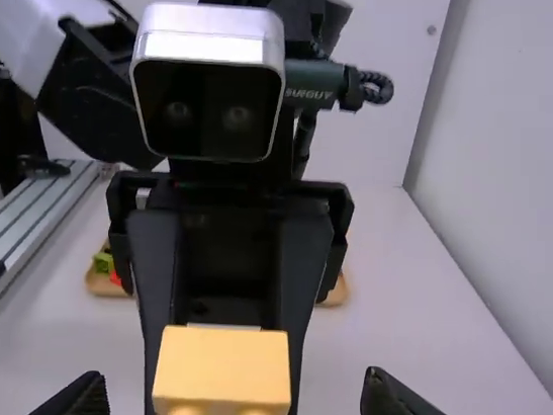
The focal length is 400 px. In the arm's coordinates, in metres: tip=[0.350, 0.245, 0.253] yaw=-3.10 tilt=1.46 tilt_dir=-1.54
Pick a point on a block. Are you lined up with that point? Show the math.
Block: pixel (221, 383)
Going straight down, the gripper lands at: (233, 391)
Offset right in the image ≈ -0.003 m
Offset up in the image ≈ -0.001 m
Image right, in the arm's axes = (cos(yaw), sin(yaw)) = (cos(-3.10), sin(-3.10)) = (-0.999, -0.042)
Image up, in the arm's axes = (-sin(yaw), cos(yaw)) = (0.042, -0.999)
Move = offset right · image right + offset up · image up = -0.003 · (-0.999, -0.042) + (-0.001) · (0.042, -0.999) = (0.003, 0.001) m
Goal = tip + move = (0.350, 0.245) + (0.003, 0.001) = (0.353, 0.246) m
Length of the move = √(0.003² + 0.001²) = 0.003 m
Lined up (within 0.02 m)? 0.003 < 0.02, so yes
